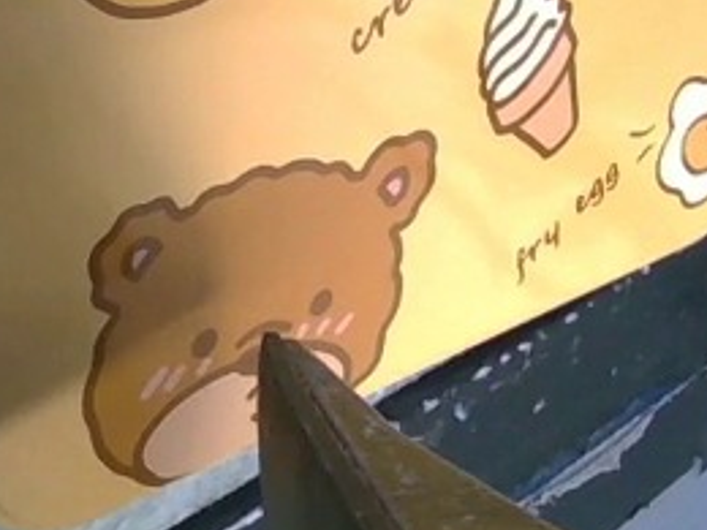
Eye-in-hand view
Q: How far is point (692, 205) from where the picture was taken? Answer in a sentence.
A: The distance between the lens and point (692, 205) is 24 centimetres.
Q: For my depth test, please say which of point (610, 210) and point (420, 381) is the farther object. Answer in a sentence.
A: In this photo, of point (610, 210) and point (420, 381), the more distant one is point (420, 381).
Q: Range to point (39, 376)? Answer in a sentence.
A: Point (39, 376) sits 15 centimetres from the camera.
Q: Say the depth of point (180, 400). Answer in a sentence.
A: In camera coordinates, point (180, 400) has a depth of 16 centimetres.
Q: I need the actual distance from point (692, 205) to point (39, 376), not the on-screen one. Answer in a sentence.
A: The straight-line distance between point (692, 205) and point (39, 376) is 14 centimetres.
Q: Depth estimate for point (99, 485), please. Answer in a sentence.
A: The distance between the camera and point (99, 485) comes out to 16 centimetres.
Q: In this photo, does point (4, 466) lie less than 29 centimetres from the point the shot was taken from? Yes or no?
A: yes
